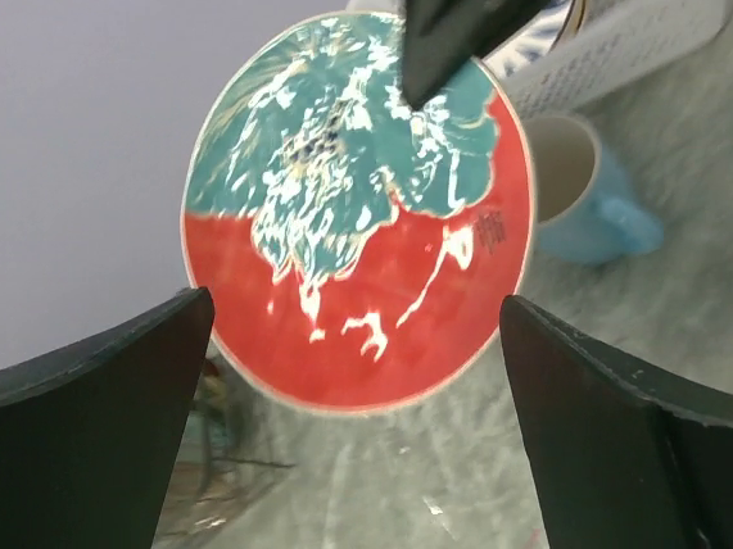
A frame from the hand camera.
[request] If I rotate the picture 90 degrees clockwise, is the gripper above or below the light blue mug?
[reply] above
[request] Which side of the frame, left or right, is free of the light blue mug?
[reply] left
